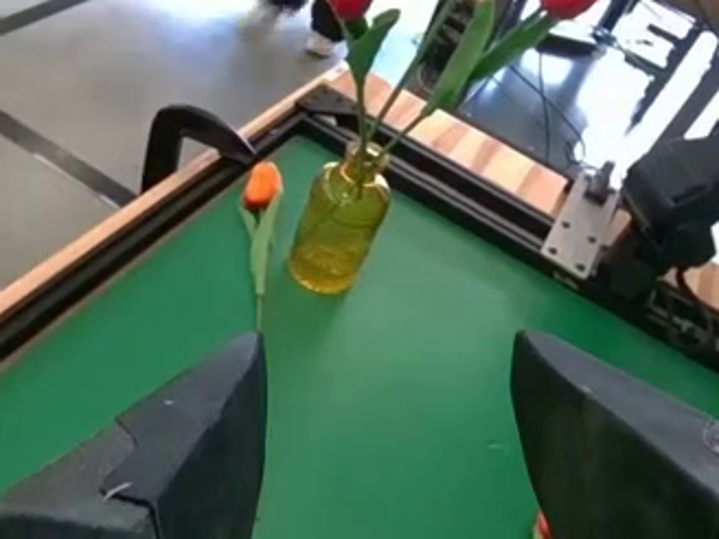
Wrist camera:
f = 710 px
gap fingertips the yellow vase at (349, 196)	44 cm.
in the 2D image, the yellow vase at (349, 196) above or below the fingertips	Above.
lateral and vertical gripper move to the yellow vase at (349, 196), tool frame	1 cm to the right, then 10 cm down.
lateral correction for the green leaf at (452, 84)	Right.
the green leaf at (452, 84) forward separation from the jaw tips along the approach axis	37 cm.
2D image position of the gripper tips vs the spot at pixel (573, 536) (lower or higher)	Higher.
